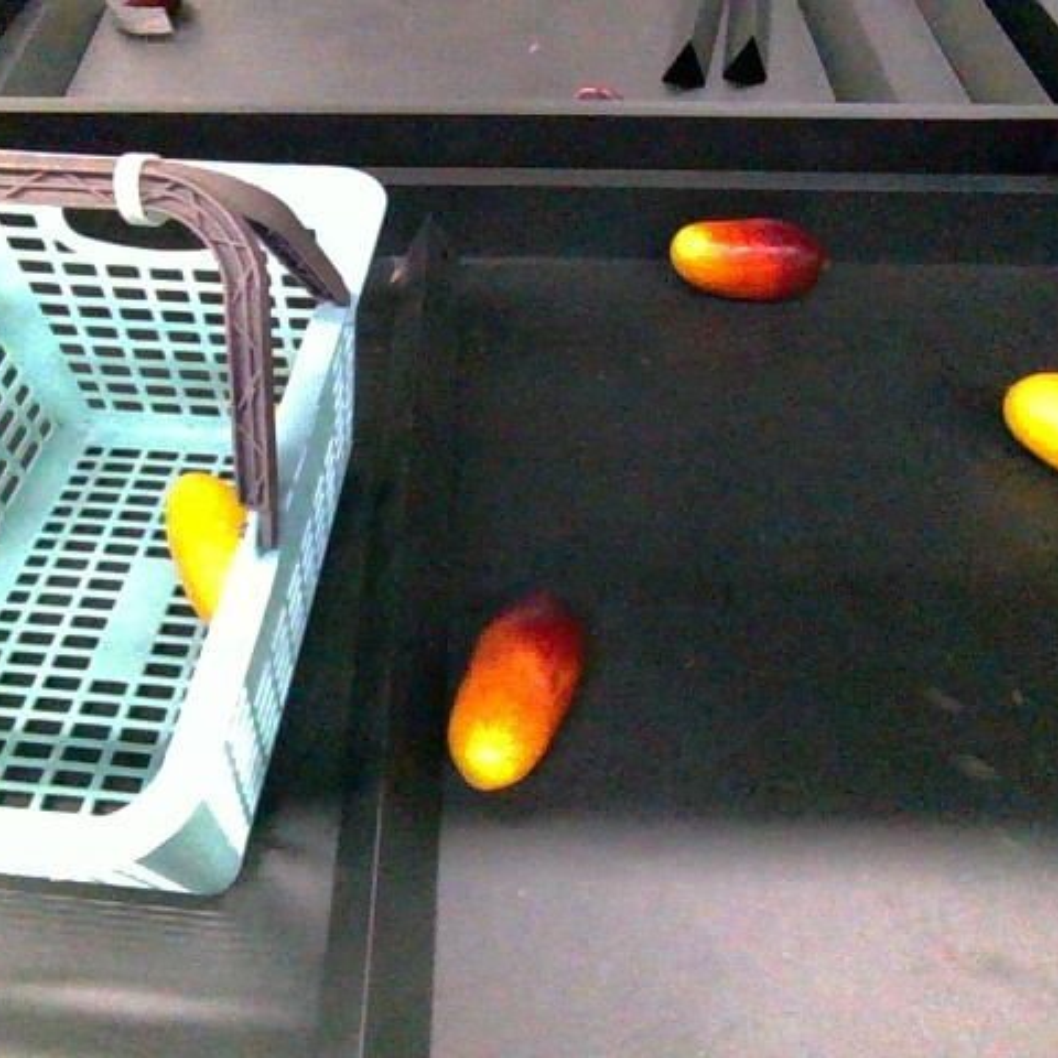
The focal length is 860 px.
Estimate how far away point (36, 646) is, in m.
0.533
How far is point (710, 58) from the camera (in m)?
0.959
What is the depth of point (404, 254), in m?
0.750
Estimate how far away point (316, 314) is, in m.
0.403
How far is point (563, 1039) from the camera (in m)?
0.407
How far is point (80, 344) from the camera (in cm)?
59.6
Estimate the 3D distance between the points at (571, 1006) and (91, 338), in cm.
51.4
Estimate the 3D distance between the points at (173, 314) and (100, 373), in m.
0.093
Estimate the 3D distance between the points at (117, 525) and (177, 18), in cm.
81.8
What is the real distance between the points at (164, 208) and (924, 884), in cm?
47.6
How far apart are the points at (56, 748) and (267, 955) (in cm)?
17.0
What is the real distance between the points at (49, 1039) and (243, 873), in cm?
12.4
